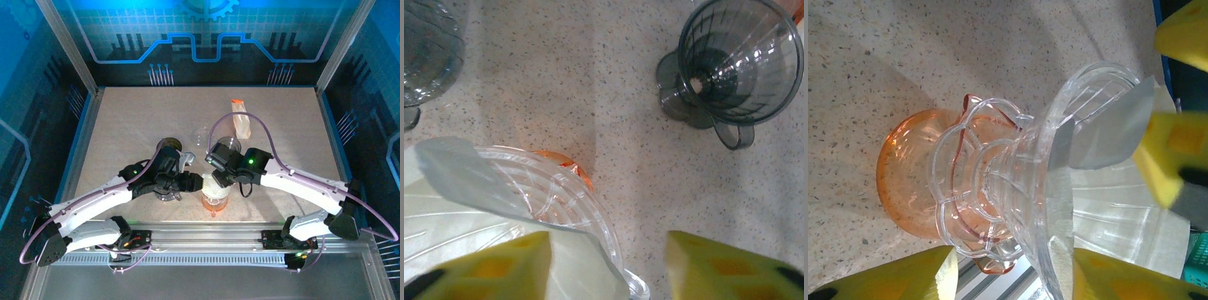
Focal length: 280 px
(1) How far is the surface at x=922, y=15 from where the picture was taken?
(A) 9.2 inches
(B) 5.1 inches
(C) 1.6 inches
(D) 2.8 inches
Solution: A
(2) Estimate depth: the surface at x=983, y=287.
(A) 10.7 inches
(B) 18.5 inches
Solution: A
(3) What distance is the white coffee filter at x=1116, y=216 from the camera at?
(A) 5.5 inches
(B) 3.7 inches
Solution: A
(4) Are the camera and the surface at x=981, y=26 separated by more than 6 inches?
(A) No
(B) Yes
Solution: B
(5) How far is the surface at x=896, y=188 from where the picture was taken?
(A) 8.5 inches
(B) 16.4 inches
(C) 31.9 inches
(D) 4.4 inches
Solution: A
(6) the surface at x=967, y=14 further than 5 inches from cam
(A) No
(B) Yes
Solution: B
(7) From where the camera is, is the surface at x=961, y=54 the more distant one compared to the surface at x=851, y=117?
(A) No
(B) Yes
Solution: B
